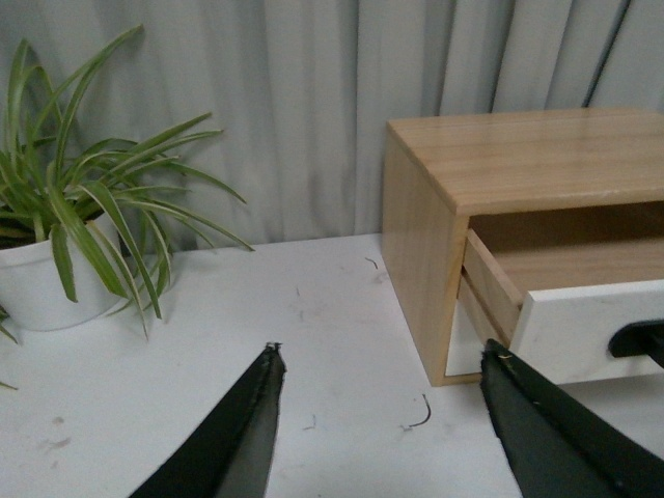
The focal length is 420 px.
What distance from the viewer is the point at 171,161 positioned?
56.4 centimetres

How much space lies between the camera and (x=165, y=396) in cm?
42.7

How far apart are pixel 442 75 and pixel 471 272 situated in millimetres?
352

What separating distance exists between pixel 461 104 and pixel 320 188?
23.5cm

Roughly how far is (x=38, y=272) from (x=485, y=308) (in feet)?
1.53

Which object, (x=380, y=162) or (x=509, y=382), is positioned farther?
(x=380, y=162)

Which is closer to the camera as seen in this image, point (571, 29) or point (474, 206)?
point (474, 206)

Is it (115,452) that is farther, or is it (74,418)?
(74,418)

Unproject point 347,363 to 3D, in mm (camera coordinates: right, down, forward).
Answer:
(17, 121, 461)

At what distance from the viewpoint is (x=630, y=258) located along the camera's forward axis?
39.0 cm

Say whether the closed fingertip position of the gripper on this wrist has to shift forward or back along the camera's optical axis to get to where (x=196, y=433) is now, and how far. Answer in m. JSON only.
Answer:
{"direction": "back", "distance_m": 0.031}

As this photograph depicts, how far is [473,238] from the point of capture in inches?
12.97

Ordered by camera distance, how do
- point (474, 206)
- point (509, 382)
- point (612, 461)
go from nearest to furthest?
point (612, 461), point (509, 382), point (474, 206)

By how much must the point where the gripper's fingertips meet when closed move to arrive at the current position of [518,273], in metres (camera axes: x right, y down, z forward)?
(0.160, -0.005, 0.271)

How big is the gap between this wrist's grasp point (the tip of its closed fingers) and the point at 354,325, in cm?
42.0

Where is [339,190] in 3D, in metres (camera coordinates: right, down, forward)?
(0.013, -0.100, 0.644)

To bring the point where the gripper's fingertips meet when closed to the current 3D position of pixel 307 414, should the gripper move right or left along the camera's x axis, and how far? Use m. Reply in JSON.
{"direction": "left", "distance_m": 0.032}

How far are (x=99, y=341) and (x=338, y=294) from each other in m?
0.30

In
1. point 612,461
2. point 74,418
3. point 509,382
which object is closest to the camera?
point 612,461

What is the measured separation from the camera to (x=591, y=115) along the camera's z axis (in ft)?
1.76

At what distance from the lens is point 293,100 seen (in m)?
0.55

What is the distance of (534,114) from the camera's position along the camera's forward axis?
0.55 metres

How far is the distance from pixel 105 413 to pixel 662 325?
1.551 feet

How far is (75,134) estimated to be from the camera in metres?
0.55

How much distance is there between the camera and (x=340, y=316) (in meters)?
0.53

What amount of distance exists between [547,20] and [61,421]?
2.341 feet

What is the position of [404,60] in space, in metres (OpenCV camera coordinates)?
(0.094, -0.251, 0.533)
